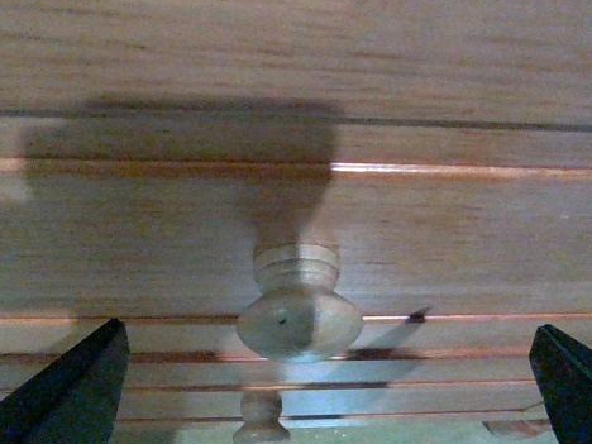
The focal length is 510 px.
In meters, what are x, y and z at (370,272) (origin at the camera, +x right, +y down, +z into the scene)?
(0.016, 0.011, 0.109)

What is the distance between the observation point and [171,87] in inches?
2.43

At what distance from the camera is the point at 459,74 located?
0.064 meters

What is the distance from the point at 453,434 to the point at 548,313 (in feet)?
0.991

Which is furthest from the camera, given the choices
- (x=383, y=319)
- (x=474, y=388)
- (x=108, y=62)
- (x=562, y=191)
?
(x=474, y=388)

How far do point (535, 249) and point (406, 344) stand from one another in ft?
0.217

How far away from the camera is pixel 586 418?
8.6cm

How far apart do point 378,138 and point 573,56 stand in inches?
1.00

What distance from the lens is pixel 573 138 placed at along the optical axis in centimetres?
7.5

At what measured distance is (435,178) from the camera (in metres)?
0.080

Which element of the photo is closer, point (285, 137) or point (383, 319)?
point (285, 137)

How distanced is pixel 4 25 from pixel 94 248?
0.046 meters

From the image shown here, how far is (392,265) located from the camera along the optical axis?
107 millimetres

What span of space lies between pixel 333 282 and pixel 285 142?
0.123 feet

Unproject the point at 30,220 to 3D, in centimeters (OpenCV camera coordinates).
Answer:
(-4.4, 0.0, 8.2)

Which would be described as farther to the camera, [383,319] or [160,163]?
[383,319]

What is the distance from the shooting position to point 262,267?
0.098 meters

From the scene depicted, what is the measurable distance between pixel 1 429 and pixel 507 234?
9.0 cm

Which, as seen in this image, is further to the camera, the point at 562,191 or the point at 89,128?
the point at 562,191

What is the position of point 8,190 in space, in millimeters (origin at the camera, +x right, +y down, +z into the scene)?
(-44, -5, 75)

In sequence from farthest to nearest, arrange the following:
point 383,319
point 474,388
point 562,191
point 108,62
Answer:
1. point 474,388
2. point 383,319
3. point 562,191
4. point 108,62

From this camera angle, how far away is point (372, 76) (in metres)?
0.063

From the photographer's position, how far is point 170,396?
20.9 centimetres
